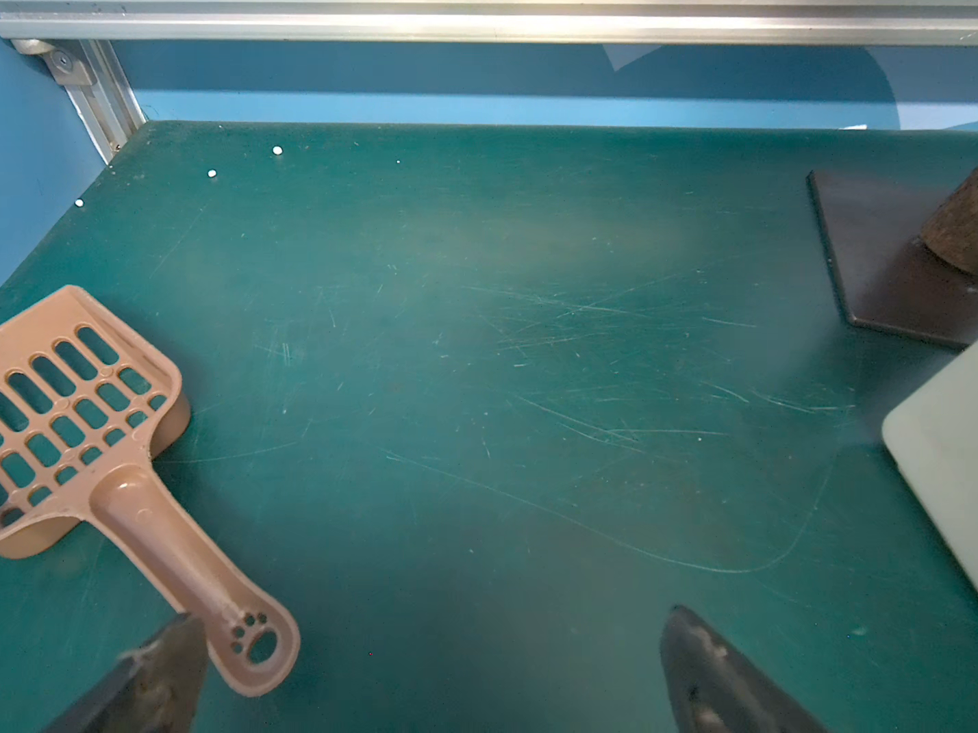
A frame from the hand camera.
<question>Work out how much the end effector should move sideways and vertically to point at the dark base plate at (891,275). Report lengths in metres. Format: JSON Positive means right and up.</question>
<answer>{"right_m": 0.248, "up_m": 0.012}</answer>
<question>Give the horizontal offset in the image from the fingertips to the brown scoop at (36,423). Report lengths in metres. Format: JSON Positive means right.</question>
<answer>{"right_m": -0.169}</answer>
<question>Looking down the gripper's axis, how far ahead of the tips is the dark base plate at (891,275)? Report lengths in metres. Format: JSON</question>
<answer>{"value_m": 0.175}</answer>
